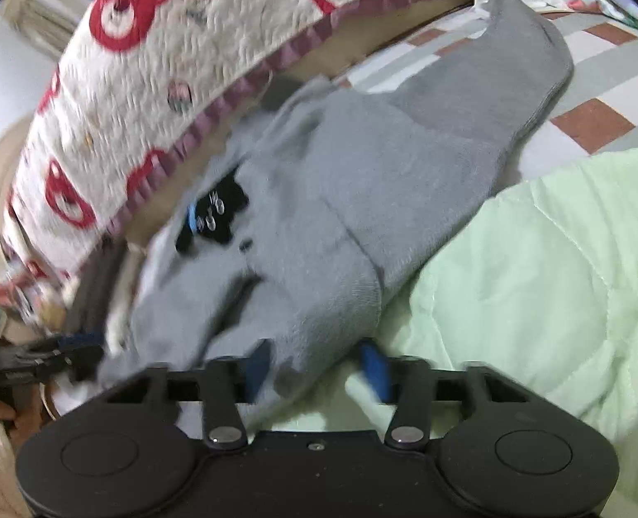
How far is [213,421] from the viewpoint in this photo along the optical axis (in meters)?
0.058

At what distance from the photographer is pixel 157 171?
2.301 ft

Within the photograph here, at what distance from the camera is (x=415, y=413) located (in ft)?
0.203

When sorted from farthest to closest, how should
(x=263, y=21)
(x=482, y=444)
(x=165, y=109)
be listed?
(x=165, y=109)
(x=263, y=21)
(x=482, y=444)

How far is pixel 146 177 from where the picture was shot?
70.9cm

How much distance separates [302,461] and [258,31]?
2.221 feet

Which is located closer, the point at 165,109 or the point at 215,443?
the point at 215,443

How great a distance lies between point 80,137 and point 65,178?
0.554 feet

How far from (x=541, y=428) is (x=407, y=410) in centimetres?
3.4

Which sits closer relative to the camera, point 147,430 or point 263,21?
point 147,430

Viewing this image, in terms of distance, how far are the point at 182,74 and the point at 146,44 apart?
0.391 ft

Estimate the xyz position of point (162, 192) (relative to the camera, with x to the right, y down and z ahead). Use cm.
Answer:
(-43.0, -18.7, 75.0)

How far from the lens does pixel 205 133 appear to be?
64.8 cm

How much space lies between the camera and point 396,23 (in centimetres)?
48.2

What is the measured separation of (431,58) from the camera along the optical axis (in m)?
0.407

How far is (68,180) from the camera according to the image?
2.168ft

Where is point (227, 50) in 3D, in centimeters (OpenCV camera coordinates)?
(-18.6, -43.7, 50.8)

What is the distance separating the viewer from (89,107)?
1.735 feet

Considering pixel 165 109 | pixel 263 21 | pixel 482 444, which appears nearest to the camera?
pixel 482 444

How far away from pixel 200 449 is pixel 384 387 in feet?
0.193

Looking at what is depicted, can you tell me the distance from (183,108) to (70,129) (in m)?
0.348

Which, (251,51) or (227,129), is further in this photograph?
(227,129)

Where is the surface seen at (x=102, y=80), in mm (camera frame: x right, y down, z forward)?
(-505, -430, 491)
